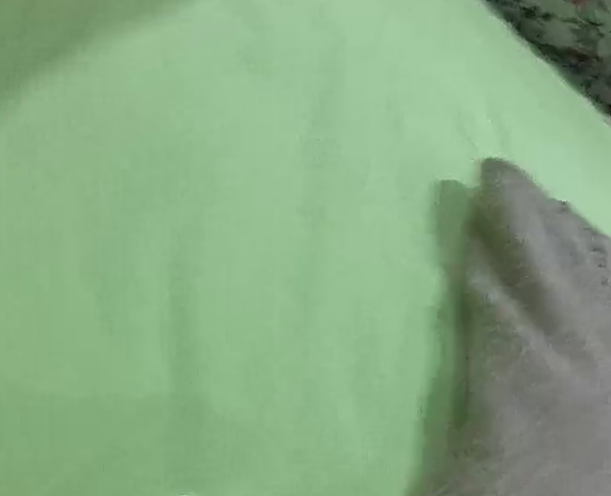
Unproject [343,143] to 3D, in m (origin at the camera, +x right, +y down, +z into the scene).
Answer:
(0.015, -0.045, 0.231)

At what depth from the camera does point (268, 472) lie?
0.141m

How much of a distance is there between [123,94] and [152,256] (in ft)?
0.233

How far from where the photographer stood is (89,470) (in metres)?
0.118

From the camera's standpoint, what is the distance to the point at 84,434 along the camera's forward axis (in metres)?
0.123

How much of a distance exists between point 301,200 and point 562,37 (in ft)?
0.952

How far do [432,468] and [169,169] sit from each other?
5.26 inches

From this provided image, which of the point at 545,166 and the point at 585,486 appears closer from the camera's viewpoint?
the point at 585,486

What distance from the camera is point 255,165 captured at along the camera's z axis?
203 mm

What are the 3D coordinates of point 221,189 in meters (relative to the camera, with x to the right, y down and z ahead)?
(-0.029, -0.021, 0.190)

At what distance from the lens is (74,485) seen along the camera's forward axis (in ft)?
0.374

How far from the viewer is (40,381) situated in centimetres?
12.5

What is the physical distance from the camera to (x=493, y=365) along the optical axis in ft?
0.618

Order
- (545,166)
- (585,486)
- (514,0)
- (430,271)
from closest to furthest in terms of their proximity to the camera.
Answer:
1. (585,486)
2. (430,271)
3. (545,166)
4. (514,0)

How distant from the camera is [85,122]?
179mm

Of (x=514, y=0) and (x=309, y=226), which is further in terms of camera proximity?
(x=514, y=0)

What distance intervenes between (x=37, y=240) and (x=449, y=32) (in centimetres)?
27.0
